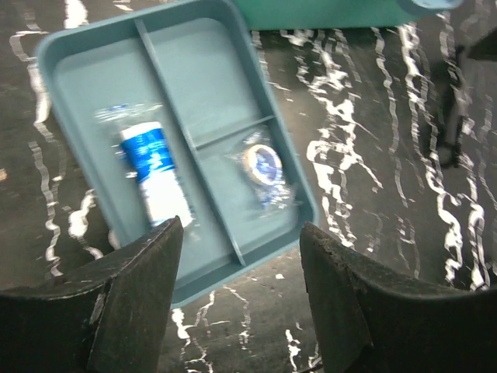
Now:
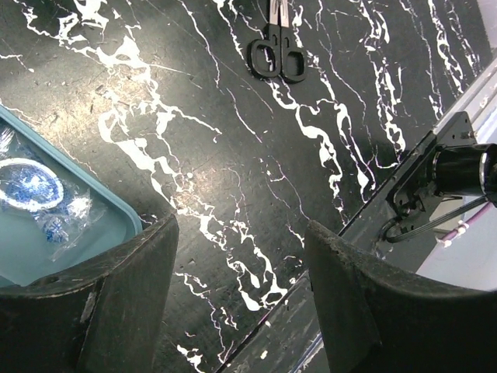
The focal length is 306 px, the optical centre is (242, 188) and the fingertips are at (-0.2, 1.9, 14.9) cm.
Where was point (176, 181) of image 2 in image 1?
[339, 206]
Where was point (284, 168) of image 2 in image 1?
[415, 235]
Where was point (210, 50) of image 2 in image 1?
[396, 127]
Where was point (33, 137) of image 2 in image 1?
[286, 138]
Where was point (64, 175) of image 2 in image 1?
[283, 168]
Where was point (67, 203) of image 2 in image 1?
[277, 186]
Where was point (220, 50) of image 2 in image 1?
[403, 130]
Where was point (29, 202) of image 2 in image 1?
[263, 175]
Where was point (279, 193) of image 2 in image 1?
[404, 253]
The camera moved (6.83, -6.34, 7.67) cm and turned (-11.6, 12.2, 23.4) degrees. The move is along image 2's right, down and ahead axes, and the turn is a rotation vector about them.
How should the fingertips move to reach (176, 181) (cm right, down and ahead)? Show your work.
Same point in image 1: (339, 206)
Lens distortion: small
Without the rotation = (339, 206) rotated by (11.6, -12.2, -23.4) degrees = (260, 119)
Disparity in x = 260 - 176 = 84 px
Pixels from centre = 260 - 242 = 18 px
Depth = (focal length * move right - pixels from centre * move ahead) / disparity = (306 * 6.83 - 18 * 7.67) / 84 = (2089.98 - 138.06) / 84 = 1951.92 / 84 = 23.2 cm
Right of the camera = (x - centre x) * depth / focal length = (176 - 242) * 23.2 / 306 = -5.0 cm
Down from the camera = (y - centre y) * depth / focal length = (181 - 188) * 23.2 / 306 = -0.5 cm
From the fingertips = (right, down, depth) - fingertips = (-5.0, -0.5, 23.2) - (-0.2, 1.9, 14.9) = (-4.8, -2.4, 8.3) cm
Would the fingertips close on that exact spot? no
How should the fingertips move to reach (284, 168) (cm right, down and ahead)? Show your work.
Same point in image 1: (415, 235)
Lens distortion: small
Without the rotation = (415, 235) rotated by (11.6, -12.2, -23.4) degrees = (332, 119)
Disparity in y = 119 - 168 = -49 px
Pixels from centre = 119 - 188 = -69 px
Depth = (focal length * move down - pixels from centre * move ahead) / disparity = (306 * (-6.34) - (-69) * 7.67) / (-49) = (-1940.04 - (-529.23)) / (-49) = -1410.81 / (-49) = 28.8 cm
Right of the camera = (x - centre x) * depth / focal length = (284 - 242) * 28.8 / 306 = 4.0 cm
Down from the camera = (y - centre y) * depth / focal length = (168 - 188) * 28.8 / 306 = -1.9 cm
From the fingertips = (right, down, depth) - fingertips = (4.0, -1.9, 28.8) - (-0.2, 1.9, 14.9) = (4.2, -3.8, 13.9) cm
Would the fingertips close on that exact spot? no
